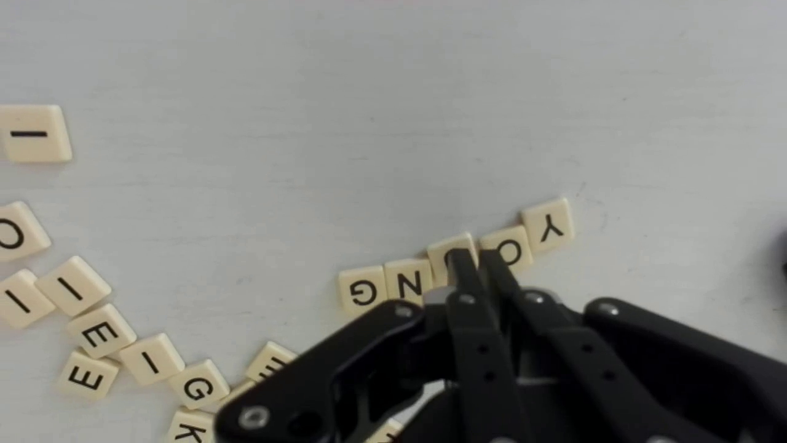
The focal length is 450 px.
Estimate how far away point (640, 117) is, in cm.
17.2
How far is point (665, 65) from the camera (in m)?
0.17
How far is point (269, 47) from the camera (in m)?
0.15
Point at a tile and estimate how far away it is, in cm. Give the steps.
Position in the image: (26, 306)
Edges: (7, 278), (33, 322)
Apparent size = sqrt((33 - 7)^2 + (322 - 278)^2) = 51 px
Real size ≈ 1.9 cm
Distance from the camera = focal length * real size / apparent size = 450 * 1.9 / 51 = 16.8 cm
